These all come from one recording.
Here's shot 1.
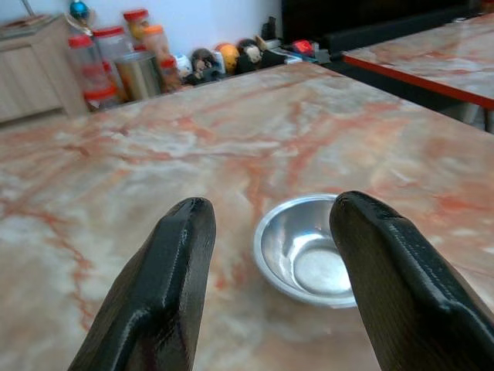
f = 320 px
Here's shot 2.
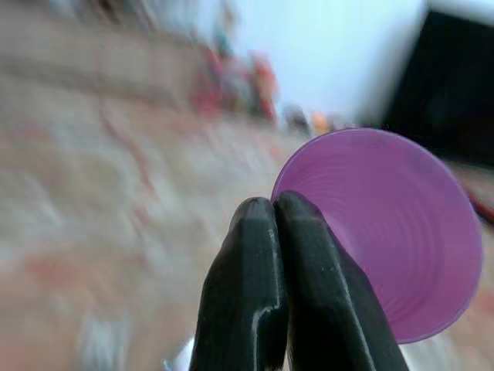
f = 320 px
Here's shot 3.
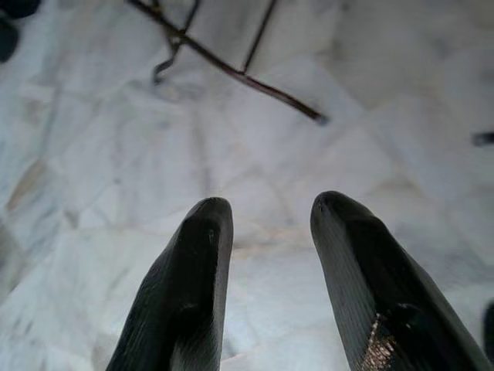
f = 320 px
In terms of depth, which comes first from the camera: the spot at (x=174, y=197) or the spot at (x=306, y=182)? the spot at (x=306, y=182)
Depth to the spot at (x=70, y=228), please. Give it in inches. 46.4 in
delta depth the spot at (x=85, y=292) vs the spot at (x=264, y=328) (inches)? 12.1 in
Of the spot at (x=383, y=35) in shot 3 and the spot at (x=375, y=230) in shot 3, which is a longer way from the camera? the spot at (x=383, y=35) in shot 3
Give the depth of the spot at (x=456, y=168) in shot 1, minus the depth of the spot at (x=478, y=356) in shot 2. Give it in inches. 4.9 in
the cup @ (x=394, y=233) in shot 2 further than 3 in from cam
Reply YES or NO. YES
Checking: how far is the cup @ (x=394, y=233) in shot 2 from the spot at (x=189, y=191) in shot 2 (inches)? 11.0 in
